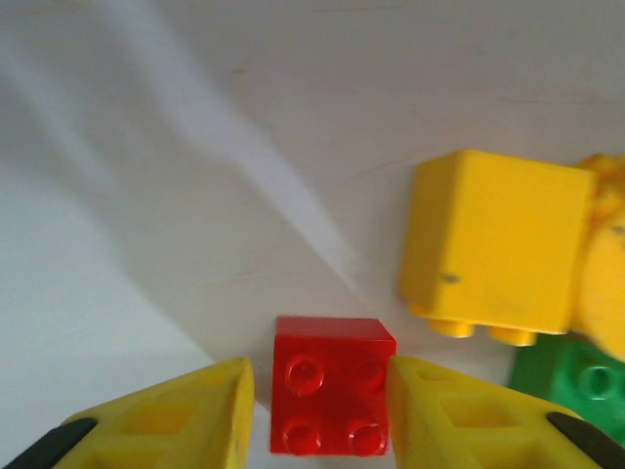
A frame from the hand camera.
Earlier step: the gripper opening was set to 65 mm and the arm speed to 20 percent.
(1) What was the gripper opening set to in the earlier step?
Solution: The gripper opening was set to 65 mm.
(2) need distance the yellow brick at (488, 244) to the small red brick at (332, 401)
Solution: 5.2 cm
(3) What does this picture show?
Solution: A red toy brick sits between two yellow gripper fingers on a pale surface, with yellow and green toy pieces to the right.
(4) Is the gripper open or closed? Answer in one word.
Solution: Open
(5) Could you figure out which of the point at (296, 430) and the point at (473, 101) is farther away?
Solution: the point at (473, 101)
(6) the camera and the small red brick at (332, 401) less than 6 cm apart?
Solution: no
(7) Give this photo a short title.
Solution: Toy bricks by a gripper
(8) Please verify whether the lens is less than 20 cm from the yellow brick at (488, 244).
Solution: yes
